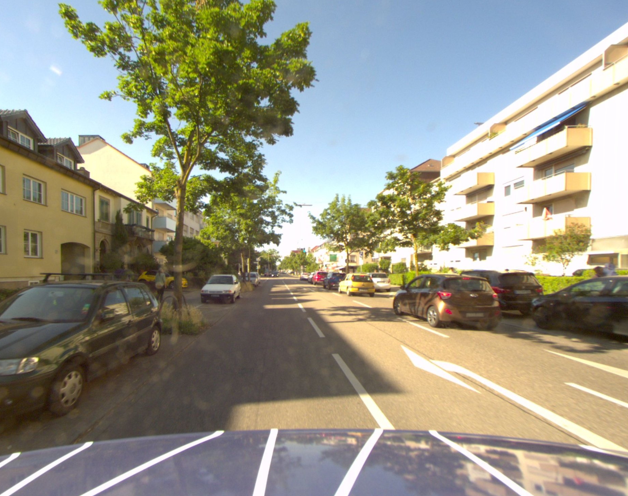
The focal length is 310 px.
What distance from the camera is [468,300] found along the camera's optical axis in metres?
7.93

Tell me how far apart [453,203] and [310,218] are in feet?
52.0

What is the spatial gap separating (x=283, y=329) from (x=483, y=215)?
1087 inches

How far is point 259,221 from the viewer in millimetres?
23372

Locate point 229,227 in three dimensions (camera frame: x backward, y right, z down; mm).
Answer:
(-25925, -7387, -1708)

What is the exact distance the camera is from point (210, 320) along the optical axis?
10023mm

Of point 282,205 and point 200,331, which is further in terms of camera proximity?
point 282,205

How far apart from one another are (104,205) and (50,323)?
2291 cm

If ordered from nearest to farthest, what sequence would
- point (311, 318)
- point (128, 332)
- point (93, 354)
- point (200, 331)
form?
1. point (93, 354)
2. point (128, 332)
3. point (200, 331)
4. point (311, 318)

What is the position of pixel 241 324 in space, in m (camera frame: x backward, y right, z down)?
(-9.52, -2.37, 2.44)

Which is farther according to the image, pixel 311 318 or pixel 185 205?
pixel 311 318

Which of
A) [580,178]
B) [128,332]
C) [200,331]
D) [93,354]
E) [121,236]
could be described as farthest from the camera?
[121,236]

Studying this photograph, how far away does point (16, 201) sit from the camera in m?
14.4

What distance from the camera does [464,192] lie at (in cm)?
3329

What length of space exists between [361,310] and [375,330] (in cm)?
449

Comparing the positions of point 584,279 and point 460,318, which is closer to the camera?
point 460,318

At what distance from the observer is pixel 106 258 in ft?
68.5

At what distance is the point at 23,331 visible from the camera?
349cm

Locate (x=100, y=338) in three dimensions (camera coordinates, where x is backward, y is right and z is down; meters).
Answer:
(-3.58, -2.78, 1.16)

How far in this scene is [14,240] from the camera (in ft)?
46.1

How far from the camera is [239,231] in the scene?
75.6 feet

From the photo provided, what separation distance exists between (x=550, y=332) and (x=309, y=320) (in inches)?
254

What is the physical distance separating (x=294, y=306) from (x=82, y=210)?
56.6ft
